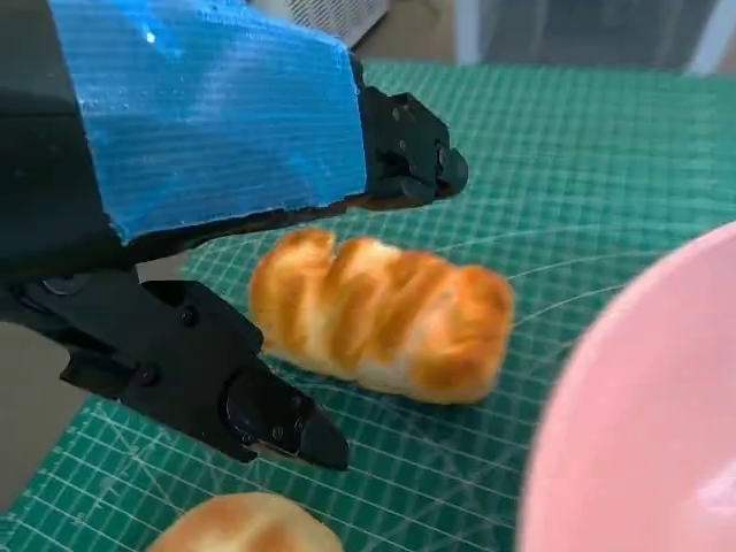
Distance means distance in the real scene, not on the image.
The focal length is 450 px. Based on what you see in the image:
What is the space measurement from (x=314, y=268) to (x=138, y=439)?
4.60 inches

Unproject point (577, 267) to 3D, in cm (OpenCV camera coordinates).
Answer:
(9.9, -0.5, 21.1)

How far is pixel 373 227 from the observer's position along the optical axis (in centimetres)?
25.0

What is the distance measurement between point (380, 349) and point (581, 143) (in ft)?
0.62

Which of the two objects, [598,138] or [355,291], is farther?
[598,138]

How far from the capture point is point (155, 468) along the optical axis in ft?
0.63

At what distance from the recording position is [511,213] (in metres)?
0.24

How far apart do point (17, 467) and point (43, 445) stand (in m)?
0.01

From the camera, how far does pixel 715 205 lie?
0.22 metres

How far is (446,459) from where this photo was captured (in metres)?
0.17

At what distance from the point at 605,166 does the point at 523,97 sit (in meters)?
0.08

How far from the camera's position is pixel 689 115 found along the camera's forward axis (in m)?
0.25

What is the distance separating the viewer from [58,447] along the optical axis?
0.21 meters

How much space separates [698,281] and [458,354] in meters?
0.07

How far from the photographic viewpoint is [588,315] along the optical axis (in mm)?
197

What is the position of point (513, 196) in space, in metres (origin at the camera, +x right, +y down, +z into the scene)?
(0.080, -0.045, 0.245)

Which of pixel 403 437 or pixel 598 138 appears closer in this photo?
pixel 403 437

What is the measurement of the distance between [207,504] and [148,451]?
0.215 ft

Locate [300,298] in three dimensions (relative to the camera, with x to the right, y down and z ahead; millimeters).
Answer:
(-24, 7, 165)

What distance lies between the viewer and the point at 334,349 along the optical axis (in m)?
0.16

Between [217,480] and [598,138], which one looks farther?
[598,138]
